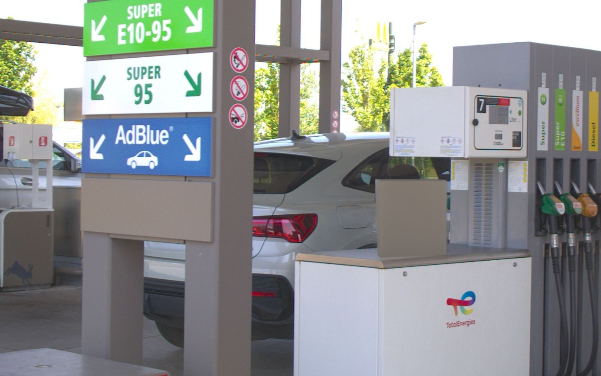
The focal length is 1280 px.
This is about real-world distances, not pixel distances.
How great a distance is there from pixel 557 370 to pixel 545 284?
19.8 inches

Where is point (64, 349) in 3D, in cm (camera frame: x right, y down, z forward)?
(-173, 117, 939)

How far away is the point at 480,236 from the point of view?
7.00 meters

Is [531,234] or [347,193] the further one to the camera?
[347,193]

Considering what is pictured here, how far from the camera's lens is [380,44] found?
40.4 meters

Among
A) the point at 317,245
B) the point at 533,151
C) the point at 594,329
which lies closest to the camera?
the point at 533,151

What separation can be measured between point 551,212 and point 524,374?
873 millimetres

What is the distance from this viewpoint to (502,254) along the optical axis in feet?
22.6

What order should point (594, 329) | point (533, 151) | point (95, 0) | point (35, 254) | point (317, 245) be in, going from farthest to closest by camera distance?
1. point (35, 254)
2. point (317, 245)
3. point (594, 329)
4. point (533, 151)
5. point (95, 0)

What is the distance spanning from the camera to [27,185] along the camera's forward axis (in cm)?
1449

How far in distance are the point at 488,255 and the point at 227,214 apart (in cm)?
233

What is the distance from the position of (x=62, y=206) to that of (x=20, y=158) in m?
0.64

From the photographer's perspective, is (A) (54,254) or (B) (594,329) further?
(A) (54,254)

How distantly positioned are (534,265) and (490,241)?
351mm

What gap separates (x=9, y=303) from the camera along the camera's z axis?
11781 mm

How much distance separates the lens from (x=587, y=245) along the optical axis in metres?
7.04

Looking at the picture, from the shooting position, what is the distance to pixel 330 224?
25.7 feet

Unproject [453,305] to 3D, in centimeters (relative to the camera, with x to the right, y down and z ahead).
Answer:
(74, 57, 624)

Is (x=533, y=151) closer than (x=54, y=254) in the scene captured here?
Yes

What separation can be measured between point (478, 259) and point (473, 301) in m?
0.45

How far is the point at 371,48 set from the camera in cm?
4051

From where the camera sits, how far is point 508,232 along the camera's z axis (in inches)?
270

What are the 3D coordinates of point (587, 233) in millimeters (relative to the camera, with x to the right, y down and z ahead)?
(1569, 247, 7023)
